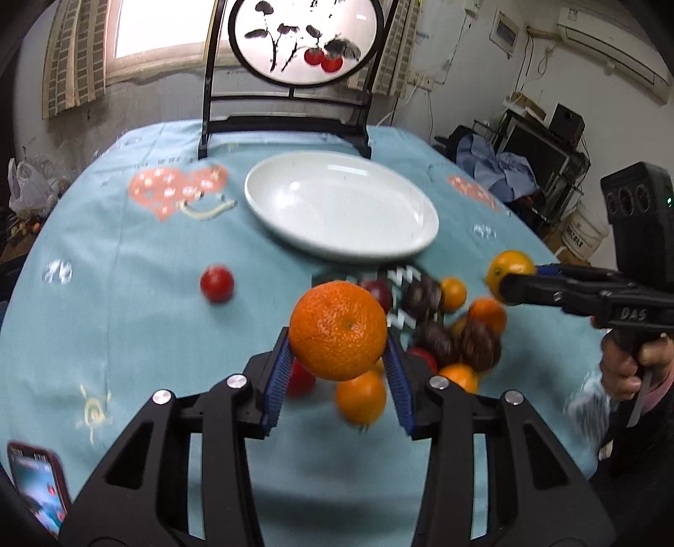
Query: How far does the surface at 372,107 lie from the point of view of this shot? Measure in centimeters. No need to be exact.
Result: 108 cm.
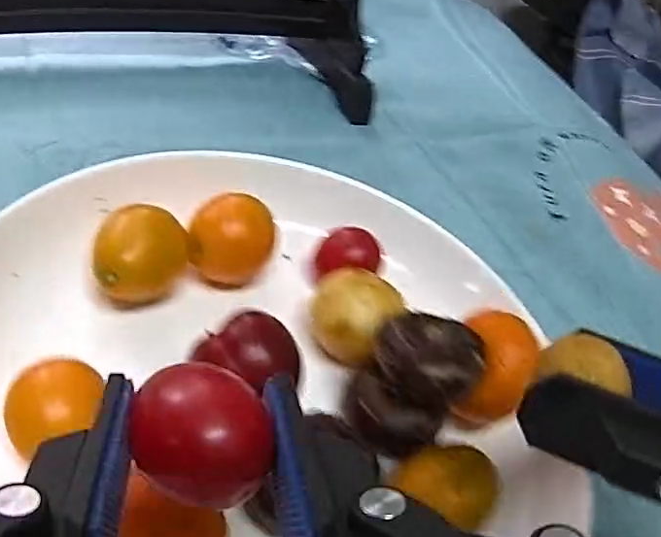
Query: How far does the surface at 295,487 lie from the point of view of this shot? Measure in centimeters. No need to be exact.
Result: 9 cm.
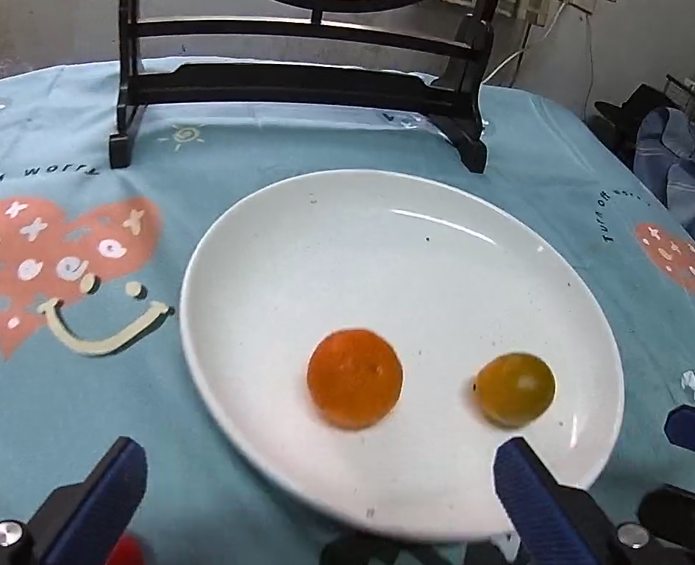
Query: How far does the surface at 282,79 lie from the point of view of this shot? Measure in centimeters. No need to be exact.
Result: 40 cm.
